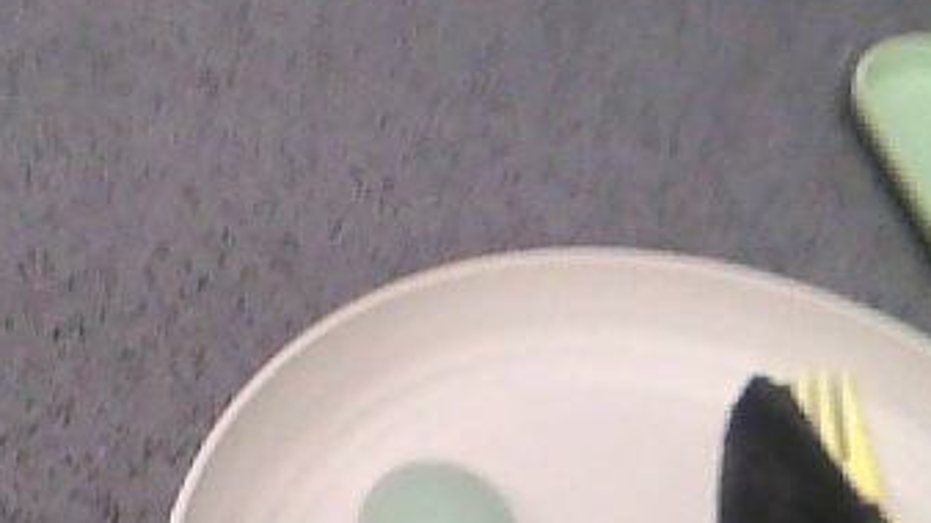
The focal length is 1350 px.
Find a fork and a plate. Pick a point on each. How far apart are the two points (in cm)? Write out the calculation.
Fork: pixel (830, 389), depth: about 35.1 cm
Plate: pixel (579, 375), depth: about 35.8 cm
Offset in the image plane: about 6.3 cm
Depth offset = 35.8 - 35.1 = 0.7 cm
Straight-line distance = sqrt(offset in the image plane^2 + depth offset^2) = sqrt(6.3^2 + 0.7^2) = 6.3 cm
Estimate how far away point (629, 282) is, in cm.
36.0
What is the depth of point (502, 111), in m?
0.46
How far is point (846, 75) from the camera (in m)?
0.48
